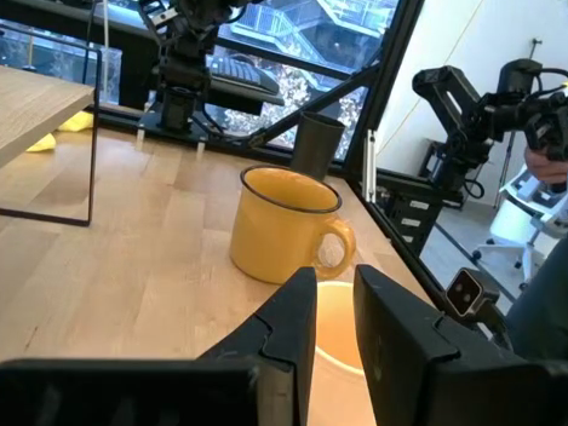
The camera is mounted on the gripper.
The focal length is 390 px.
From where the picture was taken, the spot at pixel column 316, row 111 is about 0.77 m away.
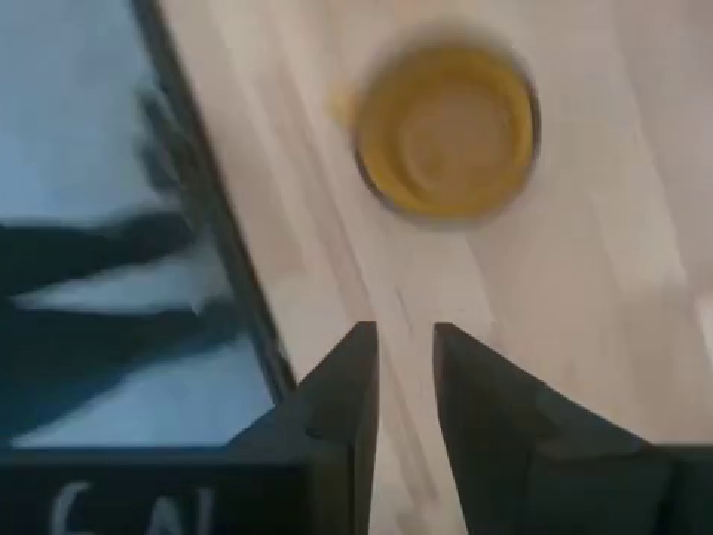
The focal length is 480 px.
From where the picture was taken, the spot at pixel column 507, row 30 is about 0.35 m away.
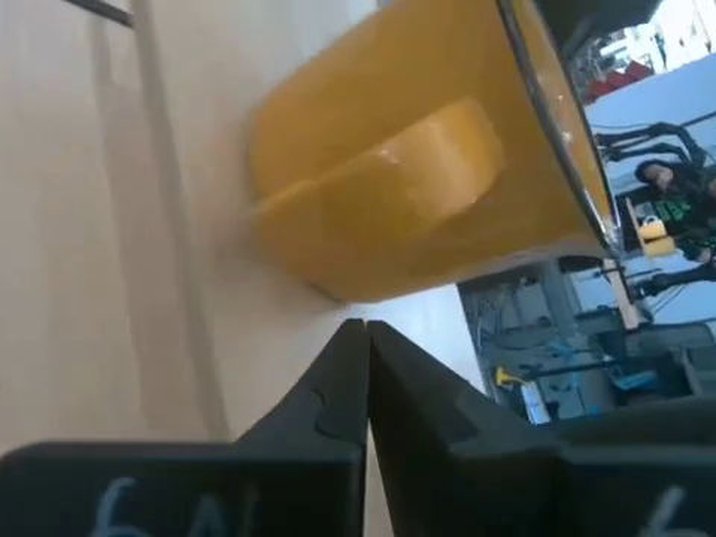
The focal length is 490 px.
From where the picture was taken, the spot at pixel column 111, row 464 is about 0.03 m away.
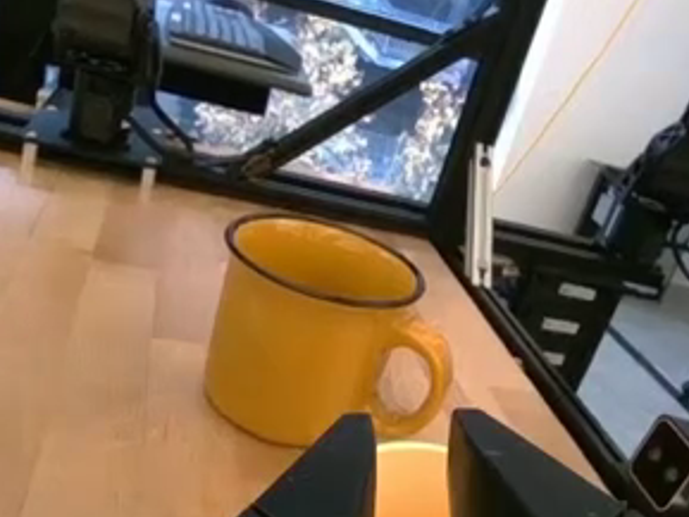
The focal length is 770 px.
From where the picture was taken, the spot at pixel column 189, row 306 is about 0.54 m away.
